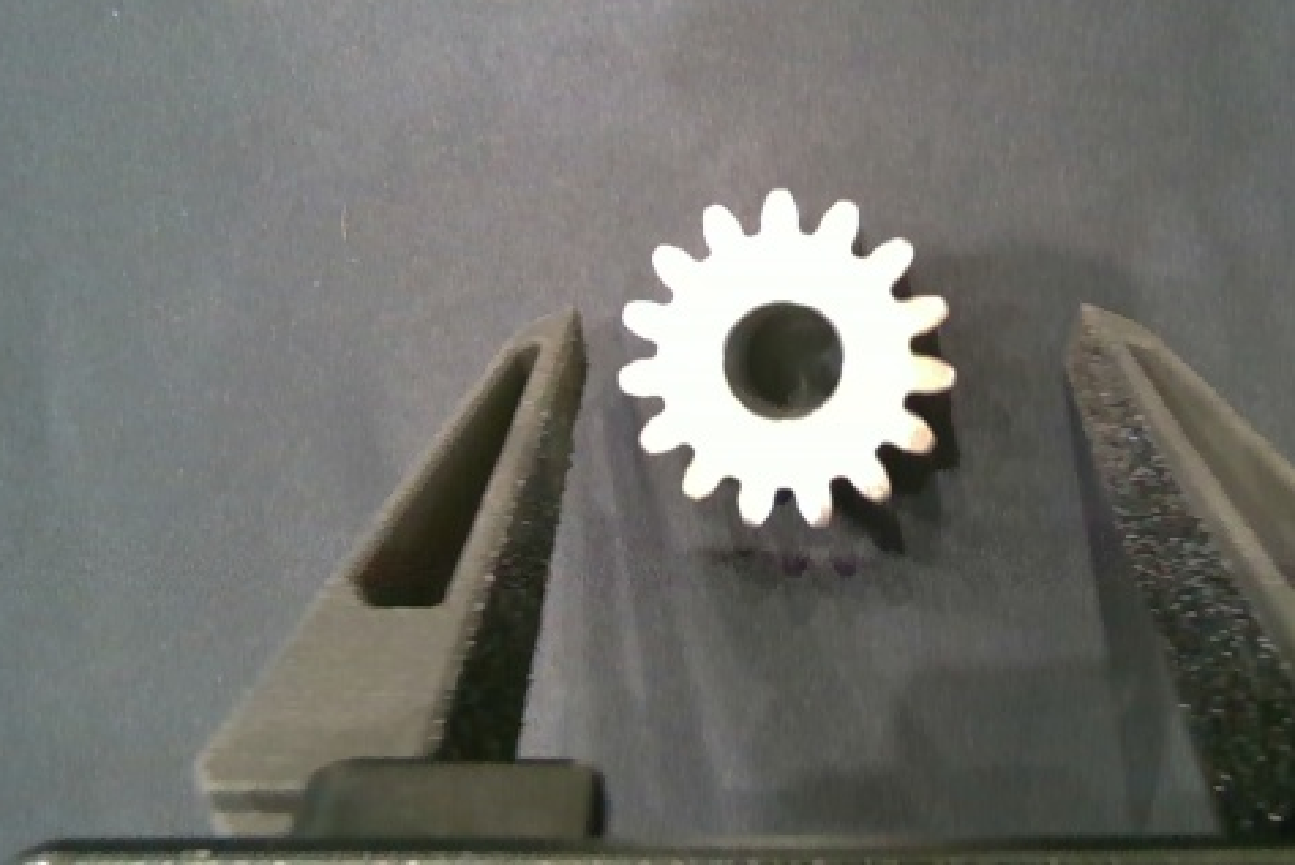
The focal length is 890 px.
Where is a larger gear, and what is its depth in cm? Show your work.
Location: (778, 424)
Edge pixels: (786, 192), (786, 489)
Size in pixels = 489 - 192 = 297 px
Actual size ≈ 3.6 cm
Distance = focal length × actual size / size in pixels = 890 × 3.6 / 297 = 10.8 cm
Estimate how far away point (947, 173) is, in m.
0.13
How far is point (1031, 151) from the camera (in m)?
0.13
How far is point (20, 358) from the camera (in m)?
0.15
